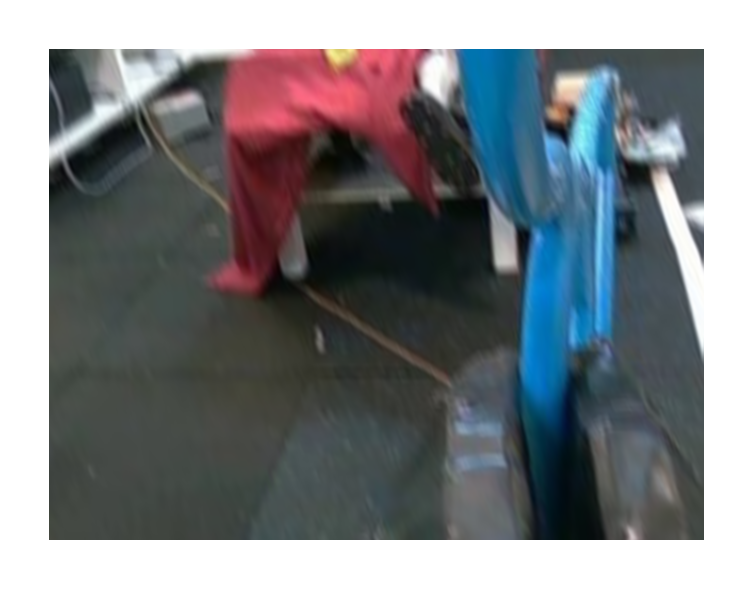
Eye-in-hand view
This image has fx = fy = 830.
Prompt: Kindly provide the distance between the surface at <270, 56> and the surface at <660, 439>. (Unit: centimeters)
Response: About 148.6 centimetres apart.

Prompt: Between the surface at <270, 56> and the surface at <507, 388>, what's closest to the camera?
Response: Pretty sure it's the surface at <507, 388>.

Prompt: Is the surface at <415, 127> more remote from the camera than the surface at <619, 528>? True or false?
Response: true

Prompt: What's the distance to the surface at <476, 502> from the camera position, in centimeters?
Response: Looks like 7.0 centimetres.

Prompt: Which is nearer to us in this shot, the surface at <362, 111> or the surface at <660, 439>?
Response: The surface at <660, 439> is closest.

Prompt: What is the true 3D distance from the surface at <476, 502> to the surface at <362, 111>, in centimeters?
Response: 136.8 centimetres

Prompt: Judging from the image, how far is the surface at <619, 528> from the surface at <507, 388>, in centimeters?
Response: Approximately 2.1 centimetres.

